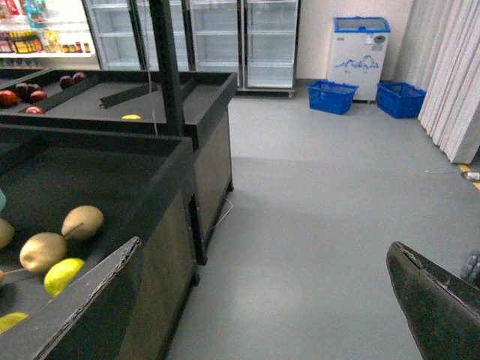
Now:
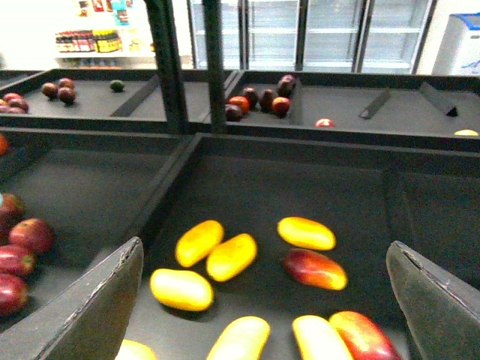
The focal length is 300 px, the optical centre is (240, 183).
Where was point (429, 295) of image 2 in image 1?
on the gripper
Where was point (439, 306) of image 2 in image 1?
on the gripper
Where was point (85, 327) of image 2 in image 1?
on the gripper
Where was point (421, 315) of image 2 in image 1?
on the gripper
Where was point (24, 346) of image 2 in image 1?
on the gripper
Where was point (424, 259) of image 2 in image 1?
on the gripper
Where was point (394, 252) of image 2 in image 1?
on the gripper
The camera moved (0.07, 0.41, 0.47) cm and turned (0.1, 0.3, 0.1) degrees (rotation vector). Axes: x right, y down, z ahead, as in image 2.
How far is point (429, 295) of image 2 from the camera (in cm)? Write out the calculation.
Match in image 1: it moves with the camera, so can't triangulate
Depth ≈ 8.0 cm
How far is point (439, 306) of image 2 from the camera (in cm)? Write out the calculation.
Match in image 1: it moves with the camera, so can't triangulate
Depth ≈ 7.7 cm
